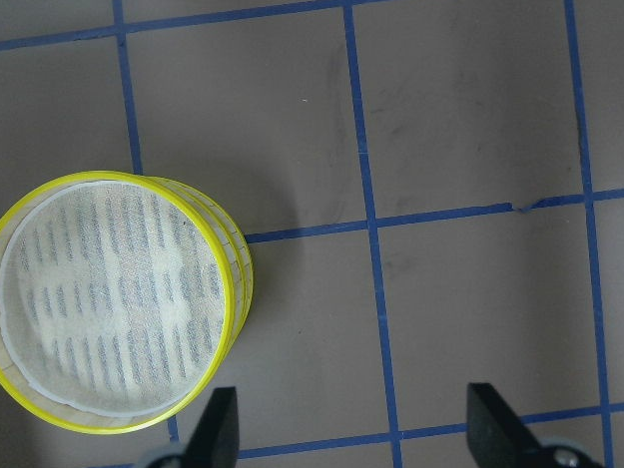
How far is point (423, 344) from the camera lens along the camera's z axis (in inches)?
20.05

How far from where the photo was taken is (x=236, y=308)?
1.305 ft

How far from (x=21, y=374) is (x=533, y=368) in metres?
0.51

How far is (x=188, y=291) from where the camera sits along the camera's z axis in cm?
41.8

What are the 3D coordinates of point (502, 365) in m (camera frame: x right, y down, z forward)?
(0.211, 0.146, 0.511)

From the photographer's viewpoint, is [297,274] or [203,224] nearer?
[203,224]

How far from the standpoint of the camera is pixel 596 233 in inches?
19.69

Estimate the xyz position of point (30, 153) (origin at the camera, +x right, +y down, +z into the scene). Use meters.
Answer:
(-0.301, -0.087, 0.496)

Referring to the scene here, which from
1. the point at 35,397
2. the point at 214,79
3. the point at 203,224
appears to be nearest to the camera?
the point at 203,224

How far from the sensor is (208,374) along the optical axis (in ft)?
1.26

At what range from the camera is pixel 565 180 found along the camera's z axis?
0.50 m

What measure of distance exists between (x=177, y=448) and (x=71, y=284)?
0.744 feet

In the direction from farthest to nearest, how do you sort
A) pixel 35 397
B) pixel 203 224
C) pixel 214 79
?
pixel 214 79, pixel 35 397, pixel 203 224

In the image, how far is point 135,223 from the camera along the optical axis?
41.3cm

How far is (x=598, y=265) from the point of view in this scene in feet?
1.65

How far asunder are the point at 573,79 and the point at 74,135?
535 millimetres

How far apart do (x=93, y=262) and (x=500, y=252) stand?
0.41 m

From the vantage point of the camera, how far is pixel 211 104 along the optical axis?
492 millimetres

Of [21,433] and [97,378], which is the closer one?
[97,378]

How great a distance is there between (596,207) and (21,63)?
24.96 inches

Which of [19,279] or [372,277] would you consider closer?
[19,279]

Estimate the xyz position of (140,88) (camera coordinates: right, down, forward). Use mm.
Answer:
(-182, -154, 491)
